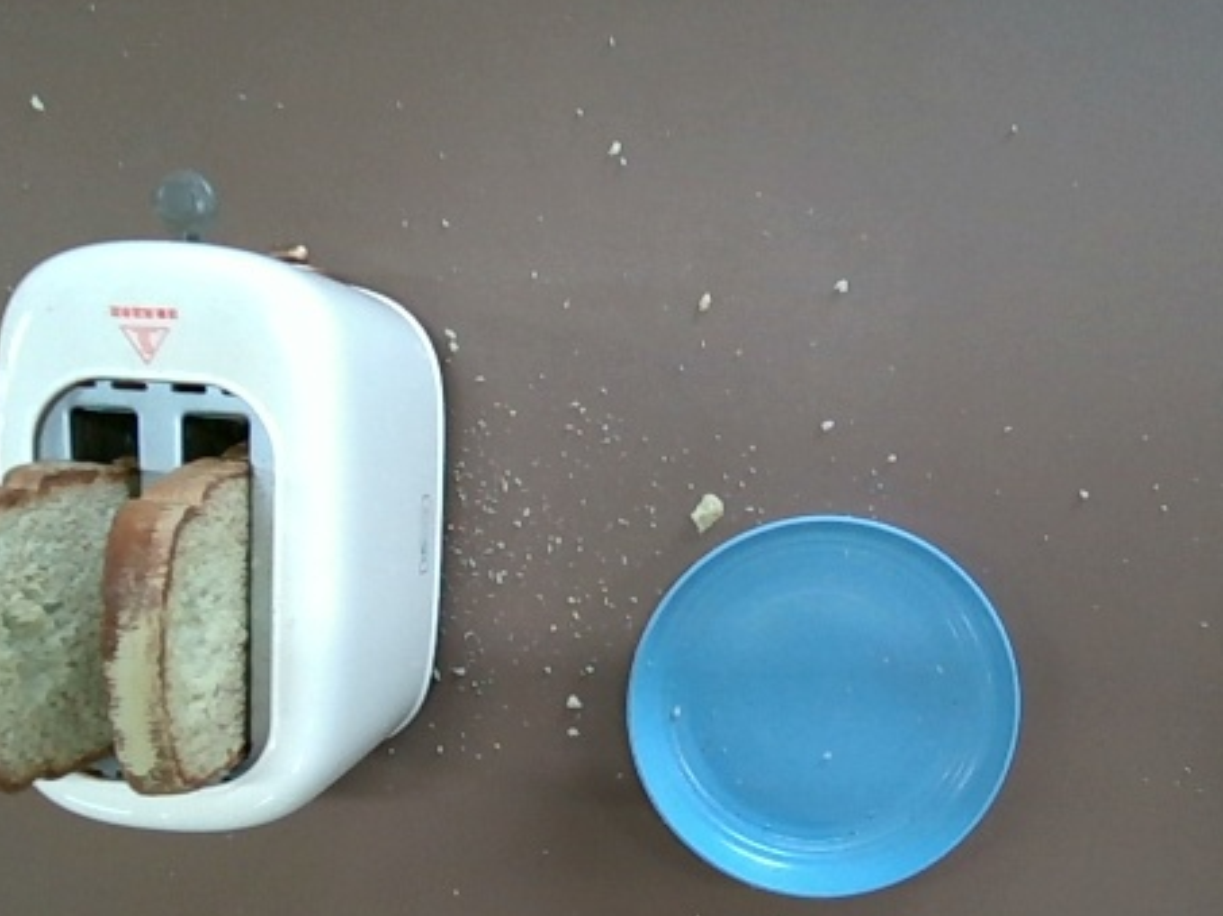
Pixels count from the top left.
<question>Looking at the gripper camera image, is the blue plate at (827, 695) wider than 9 centimeters? (yes/no)</question>
<answer>Yes</answer>
<question>The toaster stays put; if you carried the blue plate at (827, 695) there, would you move it right or left across the image?</question>
<answer>left</answer>
<question>Which direction on screen, down or up, brings the blue plate at (827, 695) to the toaster?</question>
<answer>up</answer>
<question>When the blue plate at (827, 695) is the comparison point, does the toaster sit farther from the camera or closer to it?</question>
<answer>closer</answer>
